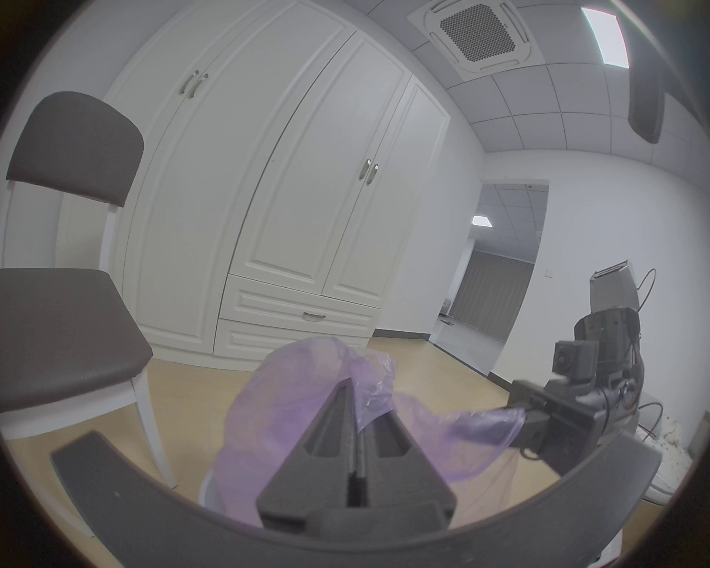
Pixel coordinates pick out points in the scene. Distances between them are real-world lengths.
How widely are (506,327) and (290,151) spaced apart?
22.436ft

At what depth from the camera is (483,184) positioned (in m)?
2.25

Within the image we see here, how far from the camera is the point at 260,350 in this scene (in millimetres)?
780

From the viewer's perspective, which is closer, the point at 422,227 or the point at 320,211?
the point at 320,211

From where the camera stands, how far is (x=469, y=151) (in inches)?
75.68

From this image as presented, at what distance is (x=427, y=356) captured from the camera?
1899 mm

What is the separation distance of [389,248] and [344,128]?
612 millimetres

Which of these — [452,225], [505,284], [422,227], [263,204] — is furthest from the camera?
[505,284]

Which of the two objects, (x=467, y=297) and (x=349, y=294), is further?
(x=467, y=297)

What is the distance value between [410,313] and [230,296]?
188.4cm

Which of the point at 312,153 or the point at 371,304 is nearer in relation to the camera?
the point at 312,153

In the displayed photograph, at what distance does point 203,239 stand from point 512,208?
4.80 meters

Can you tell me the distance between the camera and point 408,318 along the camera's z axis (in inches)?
85.01

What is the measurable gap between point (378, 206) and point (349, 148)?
0.959 feet

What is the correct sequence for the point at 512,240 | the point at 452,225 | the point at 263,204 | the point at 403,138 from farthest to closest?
1. the point at 512,240
2. the point at 452,225
3. the point at 403,138
4. the point at 263,204

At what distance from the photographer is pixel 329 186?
72.8cm

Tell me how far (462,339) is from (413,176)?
369.9cm

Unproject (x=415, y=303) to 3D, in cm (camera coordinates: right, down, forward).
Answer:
(70.5, 21.9, 214.9)

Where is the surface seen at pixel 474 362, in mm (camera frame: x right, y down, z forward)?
(1588, 1032, 2175)

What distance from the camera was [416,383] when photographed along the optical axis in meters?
1.26

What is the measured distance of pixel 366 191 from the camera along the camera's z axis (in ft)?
2.69

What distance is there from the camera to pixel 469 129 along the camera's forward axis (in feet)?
6.00

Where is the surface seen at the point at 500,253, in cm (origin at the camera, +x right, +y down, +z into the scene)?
(483.5, -105.4, 538.1)
